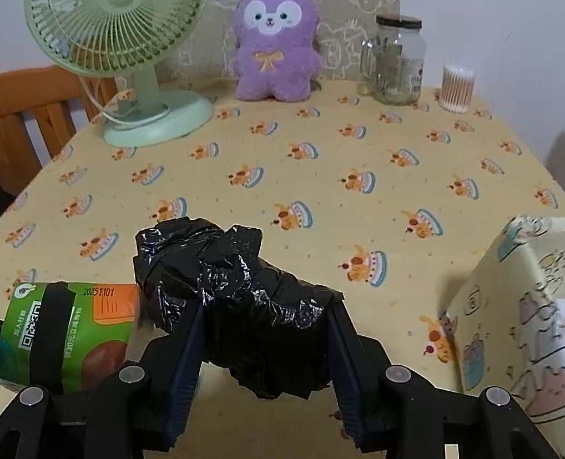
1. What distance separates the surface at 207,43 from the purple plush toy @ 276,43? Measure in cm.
Approximately 17.2 cm.
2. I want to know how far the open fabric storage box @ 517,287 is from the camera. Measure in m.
Approximately 0.126 m.
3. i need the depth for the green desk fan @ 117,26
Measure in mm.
Approximately 285 mm.
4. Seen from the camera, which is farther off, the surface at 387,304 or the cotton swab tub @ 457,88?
The cotton swab tub @ 457,88.
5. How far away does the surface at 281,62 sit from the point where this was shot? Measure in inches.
Approximately 18.3 in.
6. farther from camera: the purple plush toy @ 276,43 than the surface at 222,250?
Yep.
